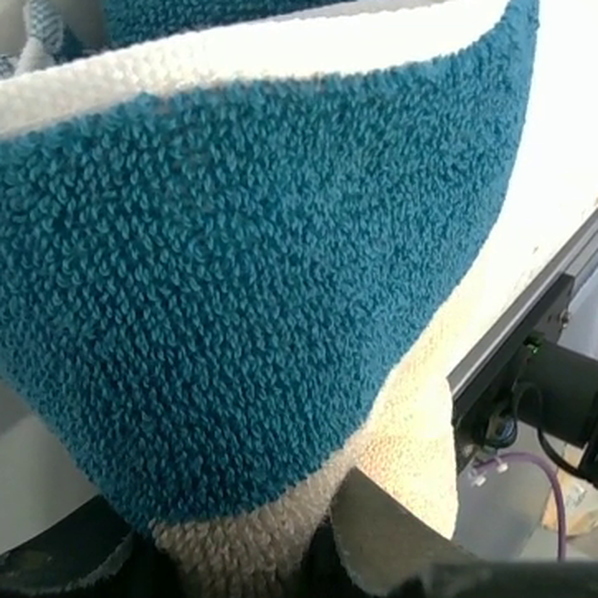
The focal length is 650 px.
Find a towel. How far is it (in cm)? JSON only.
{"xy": [205, 232], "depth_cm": 6.1}
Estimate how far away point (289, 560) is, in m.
0.08
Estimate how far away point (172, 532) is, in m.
0.08
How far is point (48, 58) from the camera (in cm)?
11.3
